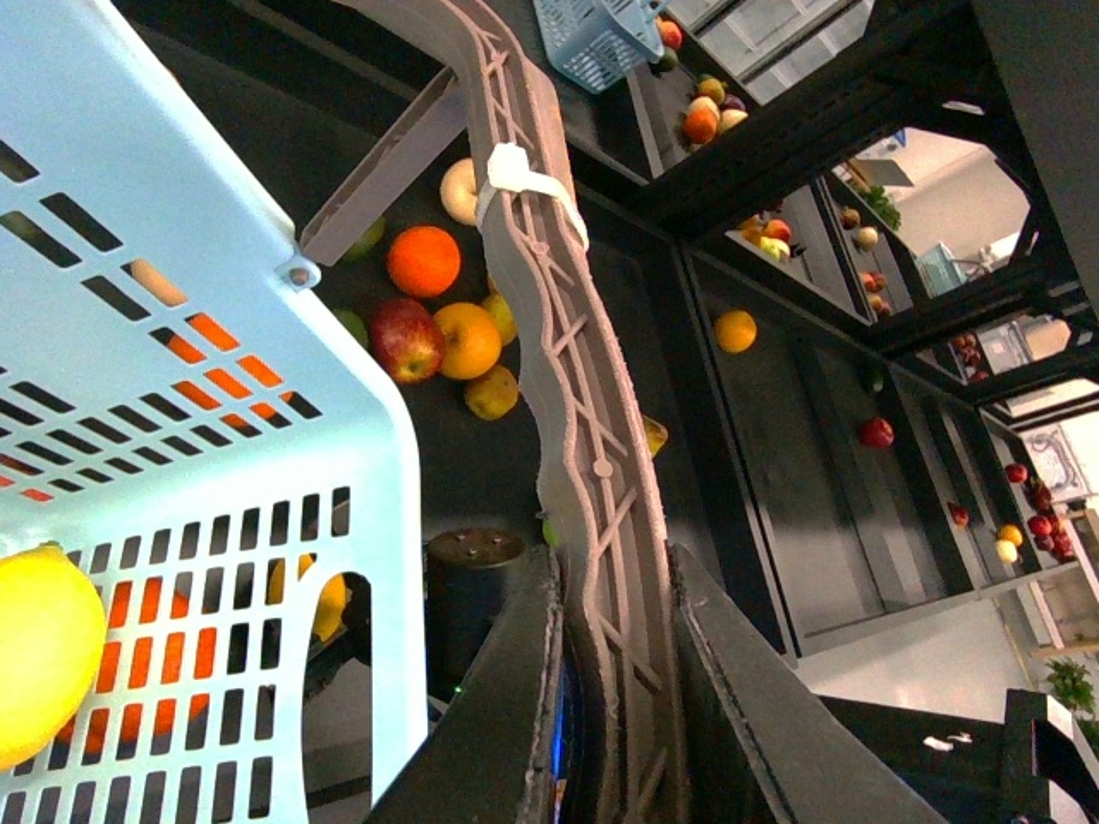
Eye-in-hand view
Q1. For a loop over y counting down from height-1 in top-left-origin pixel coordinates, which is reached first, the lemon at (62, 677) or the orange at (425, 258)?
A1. The lemon.

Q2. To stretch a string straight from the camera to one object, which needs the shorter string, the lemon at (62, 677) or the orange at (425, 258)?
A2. The lemon.

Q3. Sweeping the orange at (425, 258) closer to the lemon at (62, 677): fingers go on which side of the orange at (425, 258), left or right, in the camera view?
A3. Right.

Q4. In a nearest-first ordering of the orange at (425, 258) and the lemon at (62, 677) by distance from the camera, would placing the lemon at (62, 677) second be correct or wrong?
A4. Wrong.

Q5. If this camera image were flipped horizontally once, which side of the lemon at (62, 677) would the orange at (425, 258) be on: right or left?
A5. Left.

